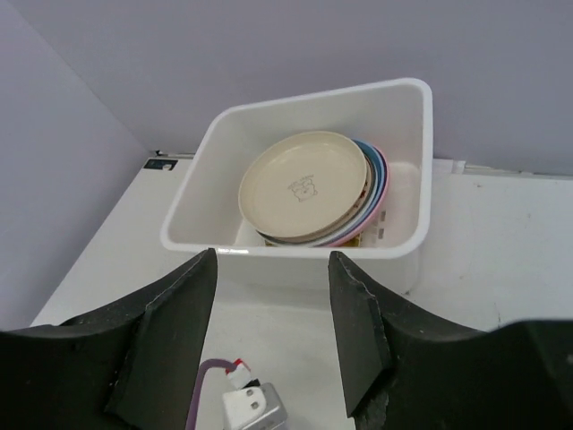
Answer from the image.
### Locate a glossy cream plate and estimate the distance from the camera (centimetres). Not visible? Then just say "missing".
(303,184), 53 cm

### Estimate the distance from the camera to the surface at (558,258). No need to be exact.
Somewhere near 43 cm.

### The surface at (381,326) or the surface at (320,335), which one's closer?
I'd say the surface at (381,326).

